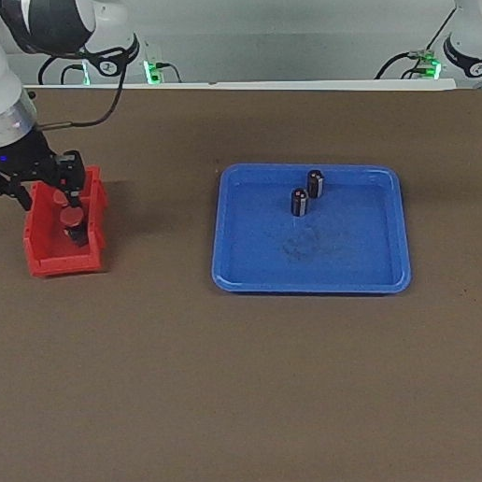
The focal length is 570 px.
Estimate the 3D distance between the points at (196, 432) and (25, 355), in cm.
30.0
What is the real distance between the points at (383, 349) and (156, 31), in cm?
136.7
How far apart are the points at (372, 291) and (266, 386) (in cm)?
23.4
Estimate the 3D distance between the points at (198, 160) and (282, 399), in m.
0.49
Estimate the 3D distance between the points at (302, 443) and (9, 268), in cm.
57.0
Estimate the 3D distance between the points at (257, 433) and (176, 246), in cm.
35.0
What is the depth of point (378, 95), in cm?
124.4
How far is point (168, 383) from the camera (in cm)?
87.7
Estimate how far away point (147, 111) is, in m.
1.20
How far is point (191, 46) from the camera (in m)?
1.93
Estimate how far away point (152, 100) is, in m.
1.22
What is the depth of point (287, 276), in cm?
98.4
